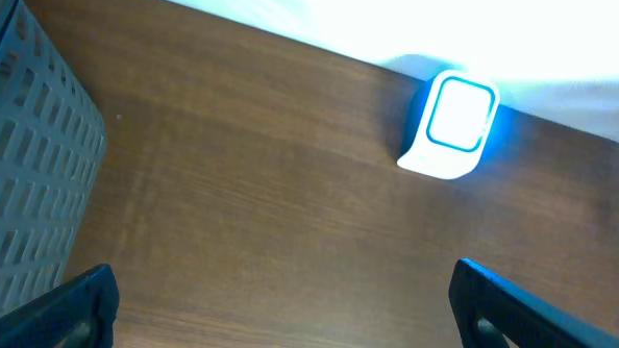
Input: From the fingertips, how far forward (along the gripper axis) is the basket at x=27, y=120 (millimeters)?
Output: 161 millimeters
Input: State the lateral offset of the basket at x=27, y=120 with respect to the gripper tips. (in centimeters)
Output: left 18.8 centimeters
